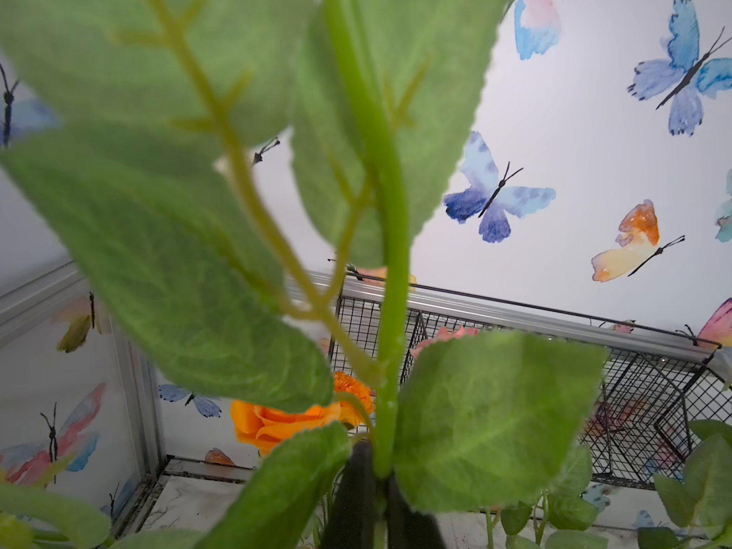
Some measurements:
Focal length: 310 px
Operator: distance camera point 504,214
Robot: 0.406 m.
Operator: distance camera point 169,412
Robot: 0.539 m.
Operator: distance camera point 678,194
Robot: 0.393 m.
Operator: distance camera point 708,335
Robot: 0.477 m.
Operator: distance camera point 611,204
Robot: 0.400 m.
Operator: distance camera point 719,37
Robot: 0.319 m.
